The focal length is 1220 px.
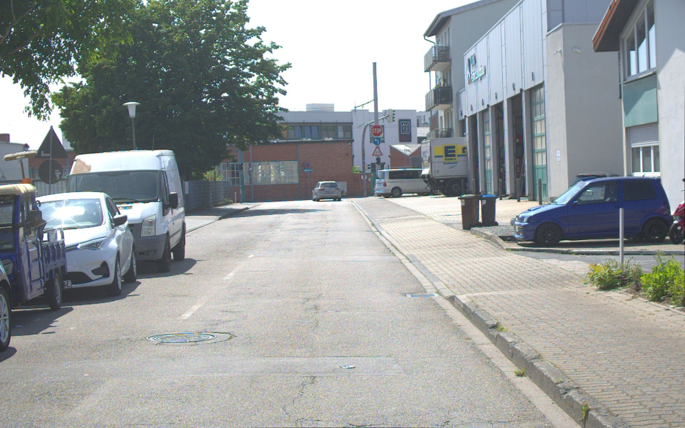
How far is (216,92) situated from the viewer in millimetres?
72113

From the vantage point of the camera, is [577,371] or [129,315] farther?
[129,315]

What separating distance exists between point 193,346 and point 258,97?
192 ft

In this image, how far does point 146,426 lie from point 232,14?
5977 centimetres

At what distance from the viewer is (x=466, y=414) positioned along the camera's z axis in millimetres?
8190

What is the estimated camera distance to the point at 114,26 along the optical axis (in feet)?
96.8

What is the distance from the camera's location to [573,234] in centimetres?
2516

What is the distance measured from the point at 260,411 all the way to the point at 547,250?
1709 centimetres

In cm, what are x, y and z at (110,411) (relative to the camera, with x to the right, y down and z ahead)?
(-158, 137, 840)

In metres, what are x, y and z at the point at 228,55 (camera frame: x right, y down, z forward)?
(-6.42, -8.83, 70.42)

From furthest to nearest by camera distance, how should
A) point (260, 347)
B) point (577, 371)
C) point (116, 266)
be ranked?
1. point (116, 266)
2. point (260, 347)
3. point (577, 371)

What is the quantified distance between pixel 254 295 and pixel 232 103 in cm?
4818

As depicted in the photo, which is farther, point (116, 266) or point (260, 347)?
point (116, 266)

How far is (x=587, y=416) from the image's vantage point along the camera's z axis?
7.58 m

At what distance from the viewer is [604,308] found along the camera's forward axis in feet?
44.8

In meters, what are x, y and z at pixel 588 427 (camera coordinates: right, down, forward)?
(1.53, 1.33, 7.54)

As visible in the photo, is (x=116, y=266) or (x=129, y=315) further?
(x=116, y=266)

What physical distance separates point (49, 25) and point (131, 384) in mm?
22429

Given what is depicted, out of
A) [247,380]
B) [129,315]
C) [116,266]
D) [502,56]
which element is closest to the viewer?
[247,380]

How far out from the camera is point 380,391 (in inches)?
361

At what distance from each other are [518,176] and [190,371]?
1956 inches

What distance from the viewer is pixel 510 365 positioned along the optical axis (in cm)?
1045

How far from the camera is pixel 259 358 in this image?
10925 millimetres
